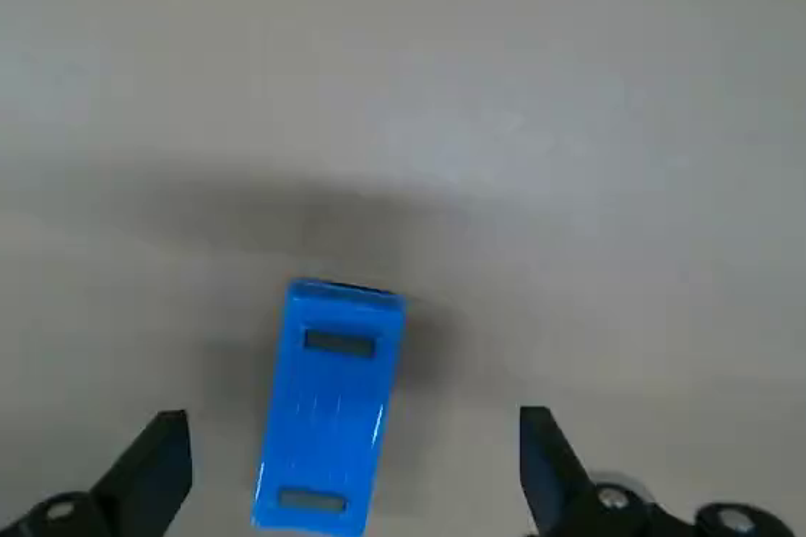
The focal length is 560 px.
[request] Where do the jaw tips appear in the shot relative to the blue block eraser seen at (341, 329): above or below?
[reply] The jaw tips appear below the blue block eraser seen at (341, 329) in the shot.
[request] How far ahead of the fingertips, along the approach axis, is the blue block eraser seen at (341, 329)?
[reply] Around 81mm to go.
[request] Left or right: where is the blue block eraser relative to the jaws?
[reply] Left, that's it.
